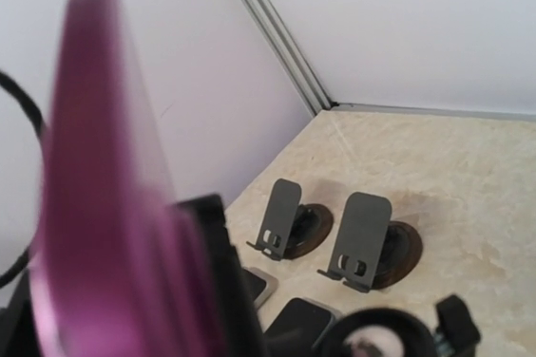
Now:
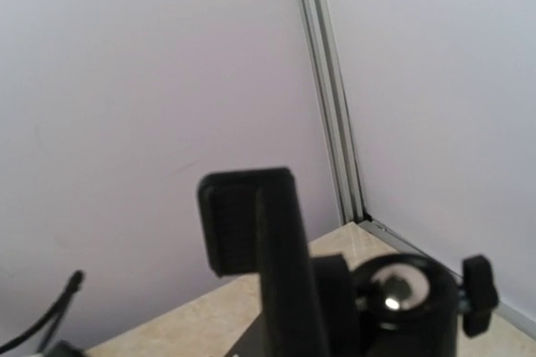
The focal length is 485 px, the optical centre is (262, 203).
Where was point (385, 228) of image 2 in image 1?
[352, 104]
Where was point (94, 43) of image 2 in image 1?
[54, 35]
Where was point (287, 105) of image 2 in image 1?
[229, 33]
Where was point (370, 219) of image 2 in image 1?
[337, 105]
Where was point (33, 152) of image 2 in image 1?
[37, 142]
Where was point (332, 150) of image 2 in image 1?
[281, 58]
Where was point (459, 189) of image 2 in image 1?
[391, 33]
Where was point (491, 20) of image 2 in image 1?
out of view
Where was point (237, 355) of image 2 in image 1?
[267, 231]
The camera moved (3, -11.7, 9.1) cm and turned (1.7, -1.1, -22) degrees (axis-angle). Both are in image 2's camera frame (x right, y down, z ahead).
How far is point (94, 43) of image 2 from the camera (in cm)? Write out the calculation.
In image 1: (54, 35)
Lens distortion: too large to triangulate
Depth ≈ 56.2 cm
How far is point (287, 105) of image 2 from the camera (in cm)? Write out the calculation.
In image 1: (229, 33)
Lens distortion: too large to triangulate
Depth ≈ 71.2 cm
